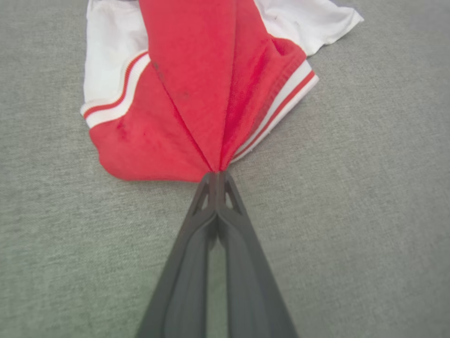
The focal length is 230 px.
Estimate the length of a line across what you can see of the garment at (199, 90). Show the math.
True size ≈ 14.1 cm
Edge pixels: (84, 90), (309, 90)
Apparent size = 309 - 84 = 225 px
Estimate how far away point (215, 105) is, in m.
0.12
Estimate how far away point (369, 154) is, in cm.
15.1
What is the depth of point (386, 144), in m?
0.16
